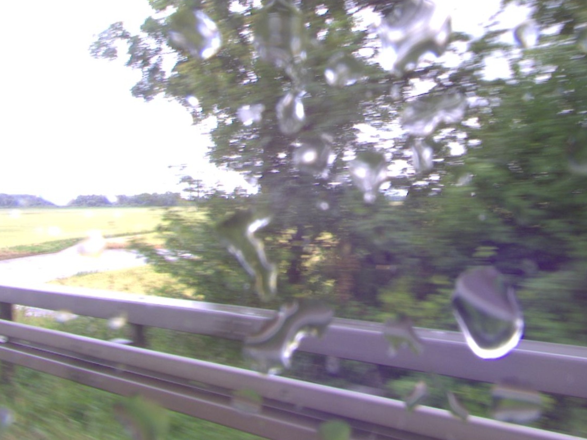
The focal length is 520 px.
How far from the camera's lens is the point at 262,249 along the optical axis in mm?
5140

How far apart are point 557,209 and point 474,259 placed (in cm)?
91

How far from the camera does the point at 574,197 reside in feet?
13.9

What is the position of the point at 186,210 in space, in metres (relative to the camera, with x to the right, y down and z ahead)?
(-0.97, -0.09, 5.04)

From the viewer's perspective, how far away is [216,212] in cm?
539

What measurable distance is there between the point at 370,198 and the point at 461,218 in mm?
836

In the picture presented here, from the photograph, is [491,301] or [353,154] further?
[353,154]

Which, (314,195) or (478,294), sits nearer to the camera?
(478,294)

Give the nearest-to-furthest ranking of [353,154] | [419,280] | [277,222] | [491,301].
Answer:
[491,301], [419,280], [353,154], [277,222]

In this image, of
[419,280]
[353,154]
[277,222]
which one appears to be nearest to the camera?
[419,280]

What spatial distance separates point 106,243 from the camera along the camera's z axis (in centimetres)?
7977

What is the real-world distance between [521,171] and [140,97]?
774cm

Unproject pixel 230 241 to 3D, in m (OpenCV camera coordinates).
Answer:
(-0.60, 0.20, 5.33)

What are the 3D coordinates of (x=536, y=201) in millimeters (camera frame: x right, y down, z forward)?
(2697, -199, 5449)

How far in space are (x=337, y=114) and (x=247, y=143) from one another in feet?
3.56

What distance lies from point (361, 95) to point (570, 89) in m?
2.13

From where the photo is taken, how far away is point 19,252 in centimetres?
7136

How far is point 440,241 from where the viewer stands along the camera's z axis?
15.9ft

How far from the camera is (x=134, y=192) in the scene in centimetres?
551

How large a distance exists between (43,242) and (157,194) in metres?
79.3

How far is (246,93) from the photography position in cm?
676

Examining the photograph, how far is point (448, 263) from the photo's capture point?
14.9 feet
